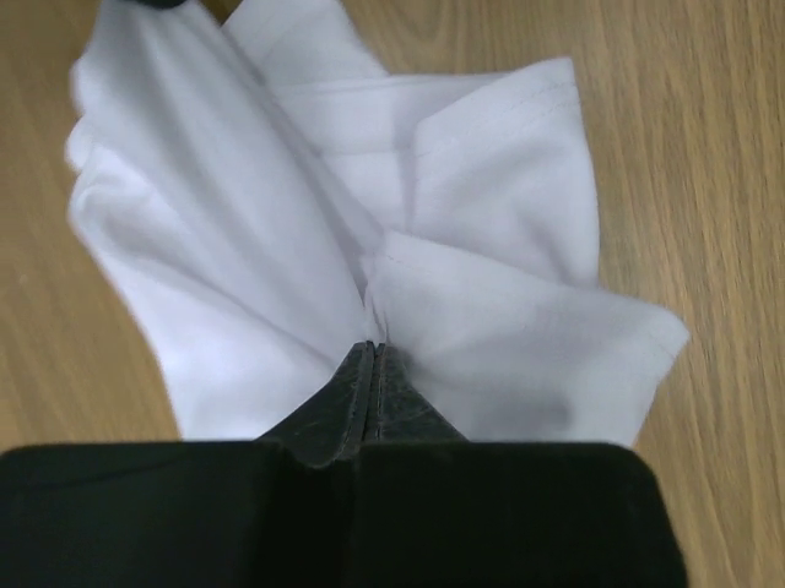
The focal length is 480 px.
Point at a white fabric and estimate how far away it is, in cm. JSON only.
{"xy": [287, 202], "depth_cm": 16.3}
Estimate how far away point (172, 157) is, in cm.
15.9
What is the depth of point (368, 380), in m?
0.110
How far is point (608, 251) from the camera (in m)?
0.177
